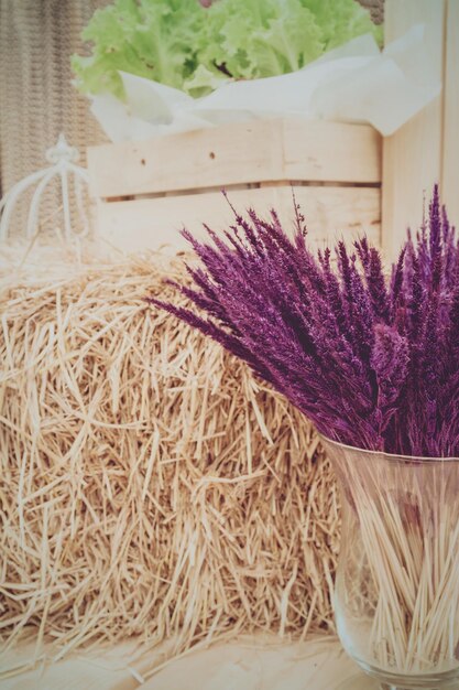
Q1. How long do you think the wooden crate at pixel 247,176 is?
a: 35 centimeters
b: 12 centimeters
c: 59 centimeters
d: 21 centimeters
A1. a

Q2. How long do you think the wooden plank at pixel 238,157 is?
a: 98 centimeters
b: 59 centimeters
c: 166 centimeters
d: 35 centimeters
A2. d

Q3. Do you know how wide the wooden plank at pixel 238,157 is?
a: 12 centimeters
b: 7 centimeters
c: 4 centimeters
A3. b

